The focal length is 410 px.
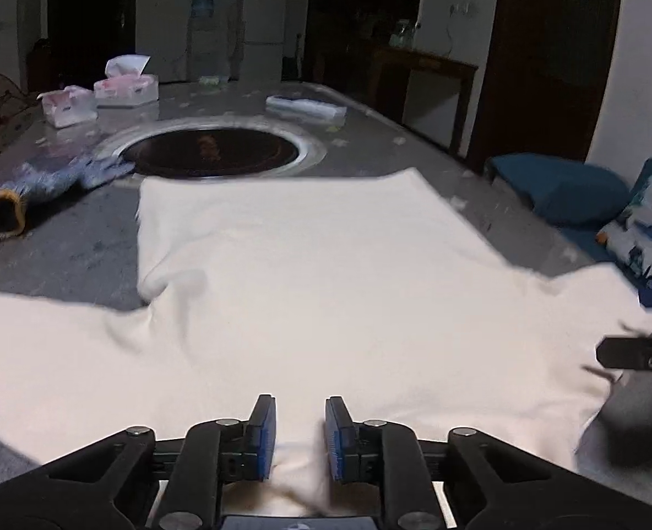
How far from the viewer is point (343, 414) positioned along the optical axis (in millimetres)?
124

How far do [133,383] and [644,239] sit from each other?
1529 mm

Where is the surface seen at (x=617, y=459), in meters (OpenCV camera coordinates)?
(0.169, 0.104, 0.169)

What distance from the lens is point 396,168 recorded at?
1.639ft

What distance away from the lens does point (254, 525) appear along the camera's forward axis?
0.184 ft

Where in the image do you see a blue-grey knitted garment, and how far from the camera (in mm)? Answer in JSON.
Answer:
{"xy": [45, 189], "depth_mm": 298}

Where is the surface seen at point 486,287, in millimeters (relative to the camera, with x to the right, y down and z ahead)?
(117, 14, 283)

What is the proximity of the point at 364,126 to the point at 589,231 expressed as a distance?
1069 mm

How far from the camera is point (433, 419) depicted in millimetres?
176

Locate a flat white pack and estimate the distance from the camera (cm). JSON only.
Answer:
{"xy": [307, 109], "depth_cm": 71.3}

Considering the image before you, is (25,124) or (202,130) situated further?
(25,124)

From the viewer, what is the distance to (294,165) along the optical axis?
1.567 feet

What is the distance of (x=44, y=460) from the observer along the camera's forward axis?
13.0cm

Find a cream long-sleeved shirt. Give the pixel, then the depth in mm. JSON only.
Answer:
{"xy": [298, 293], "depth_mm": 251}

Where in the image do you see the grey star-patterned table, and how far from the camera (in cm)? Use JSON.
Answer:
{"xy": [78, 260], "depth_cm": 26.4}

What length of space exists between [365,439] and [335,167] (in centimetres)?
40.2

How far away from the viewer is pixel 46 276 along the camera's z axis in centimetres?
24.3

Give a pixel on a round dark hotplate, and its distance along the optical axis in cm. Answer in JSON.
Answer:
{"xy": [216, 153], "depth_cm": 49.6}

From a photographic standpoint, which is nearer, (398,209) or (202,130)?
(398,209)

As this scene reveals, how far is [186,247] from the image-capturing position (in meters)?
0.277

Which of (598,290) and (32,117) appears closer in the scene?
(598,290)

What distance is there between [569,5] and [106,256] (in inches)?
96.85
